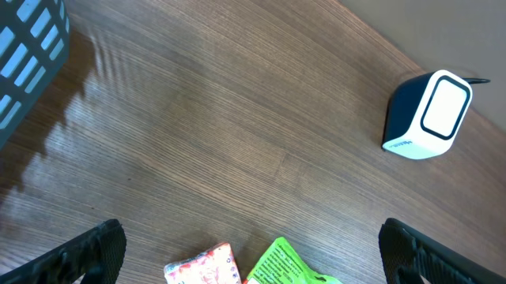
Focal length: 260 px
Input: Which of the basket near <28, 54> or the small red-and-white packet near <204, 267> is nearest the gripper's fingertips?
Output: the small red-and-white packet
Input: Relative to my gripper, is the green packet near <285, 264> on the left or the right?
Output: right
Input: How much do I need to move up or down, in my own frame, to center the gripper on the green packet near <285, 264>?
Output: 7.8 inches down
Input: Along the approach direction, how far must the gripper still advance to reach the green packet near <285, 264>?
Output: 5.7 inches
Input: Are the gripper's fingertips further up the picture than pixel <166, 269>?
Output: yes
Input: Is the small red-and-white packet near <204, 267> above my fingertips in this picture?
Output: no
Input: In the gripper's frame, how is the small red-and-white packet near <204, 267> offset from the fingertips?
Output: 2.0 inches left; 6.4 inches down; 4.4 inches forward
